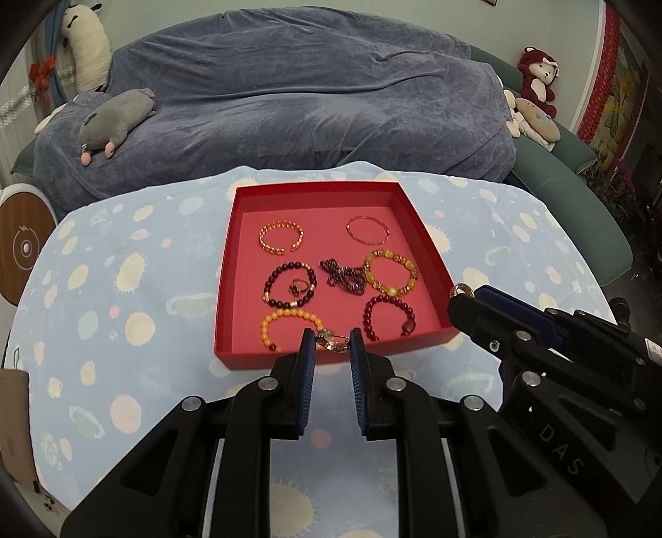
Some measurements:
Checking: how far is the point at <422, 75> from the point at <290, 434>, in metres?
1.414 metres
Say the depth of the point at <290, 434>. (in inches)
2.6 inches
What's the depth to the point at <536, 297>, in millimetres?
309 millimetres
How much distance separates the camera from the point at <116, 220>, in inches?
13.4 inches
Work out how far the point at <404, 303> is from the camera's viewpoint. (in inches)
11.1 inches
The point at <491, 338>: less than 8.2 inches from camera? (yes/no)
Yes
